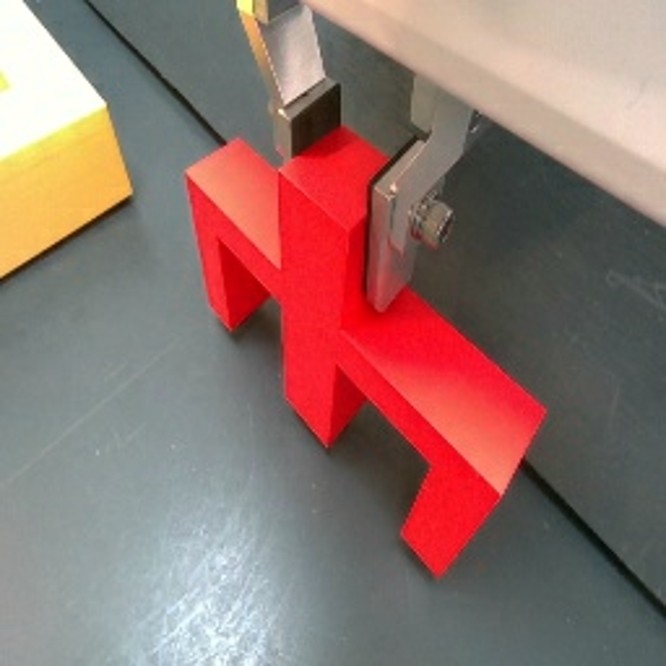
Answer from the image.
**What's the 3D distance pixel column 526, row 256 to pixel column 542, row 92, in inches?**
5.7

**distance camera pixel column 258, row 485
(in inches)**
7.7

**For this image, determine the depth of pixel column 240, row 110. (in inches)**
11.4

**Need to know the nearer one: pixel column 383, row 498 or pixel column 336, row 61.**
pixel column 383, row 498

**Tell me how far into the scene pixel column 542, row 92 sits, measured from the camera. (in inches)**
2.5

